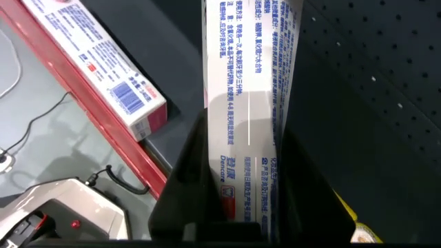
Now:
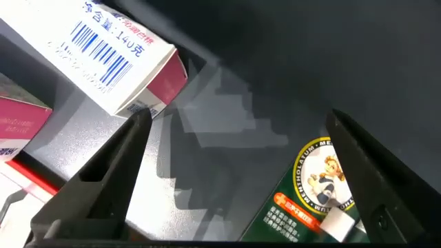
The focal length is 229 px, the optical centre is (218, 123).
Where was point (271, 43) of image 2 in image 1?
[289, 114]
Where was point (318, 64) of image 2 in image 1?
[313, 131]
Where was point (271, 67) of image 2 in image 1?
[288, 127]
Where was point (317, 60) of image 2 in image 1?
[313, 129]
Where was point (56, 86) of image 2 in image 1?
[172, 108]
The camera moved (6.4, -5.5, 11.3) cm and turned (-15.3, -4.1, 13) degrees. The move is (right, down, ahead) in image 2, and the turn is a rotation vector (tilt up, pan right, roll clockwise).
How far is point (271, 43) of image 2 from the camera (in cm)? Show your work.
In image 1: (289, 114)
Lens distortion: small
With the camera's turn undone = (289, 114) rotated by (15.3, 4.1, -13) degrees = (301, 30)
Shift in x = 301 - 271 = 30 px
Pixels from centre = 301 - 218 = 83 px
Depth = (focal length × move right - pixels from centre × move ahead) / shift = (229 × 6.4 - 83 × 11.3) / 30 = (1465.6 - 937.9) / 30 = 527.7 / 30 = 17.6 cm
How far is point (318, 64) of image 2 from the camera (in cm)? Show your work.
In image 1: (313, 131)
Lens distortion: small
With the camera's turn undone = (313, 131) rotated by (15.3, 4.1, -13) degrees = (329, 43)
Shift in y = 43 - 64 = -21 px
Pixels from centre = 43 - 123 = -80 px
Depth = (focal length × move down - pixels from centre × move ahead) / shift = (229 × (-5.5) - (-80) × 11.3) / (-21) = (-1259.5 - (-904)) / (-21) = -355.5 / (-21) = 16.9 cm
